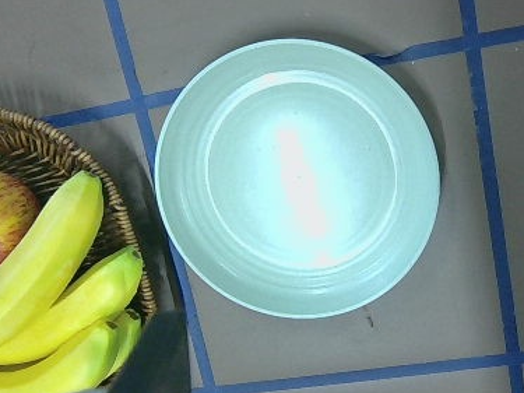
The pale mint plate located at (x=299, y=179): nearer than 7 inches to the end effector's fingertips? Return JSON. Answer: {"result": false}
